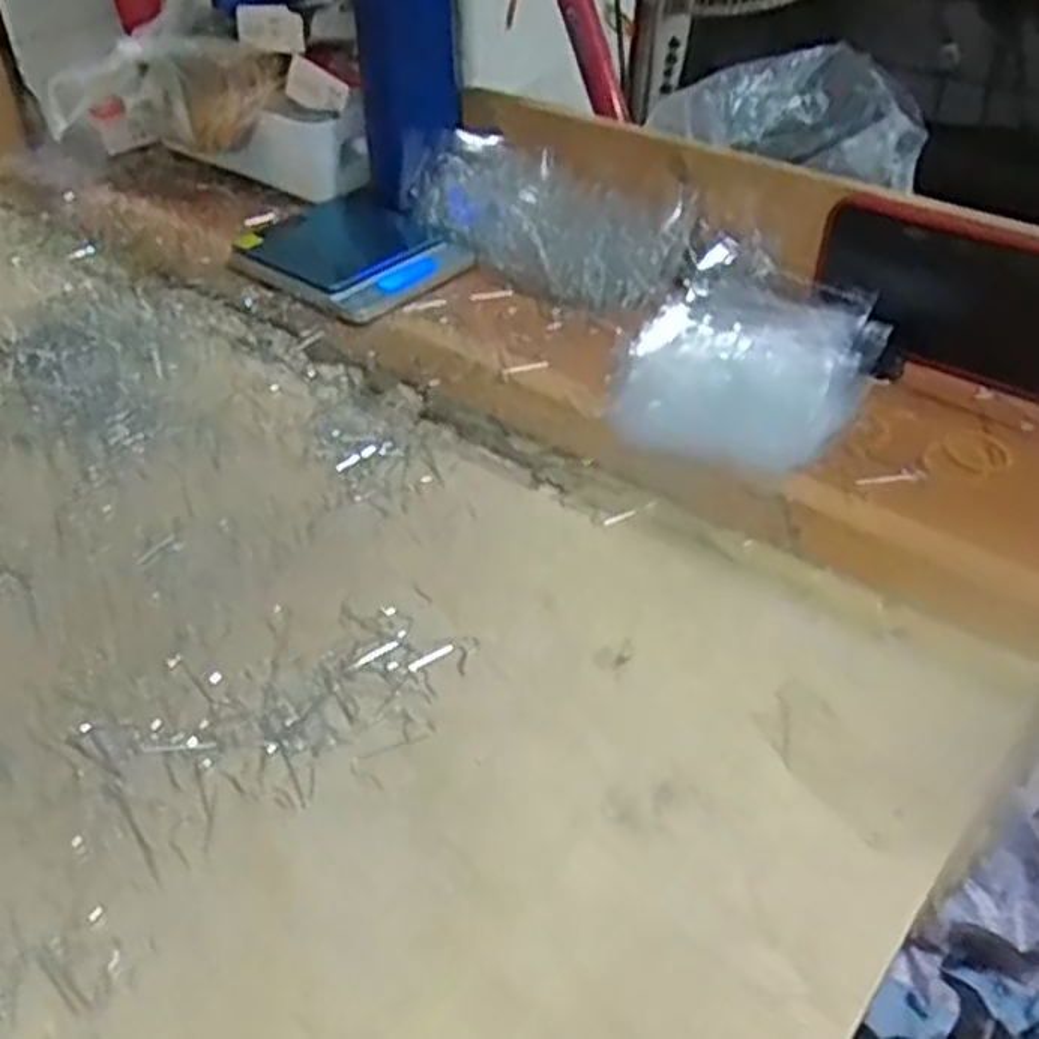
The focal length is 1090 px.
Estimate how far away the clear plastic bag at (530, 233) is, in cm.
70.7
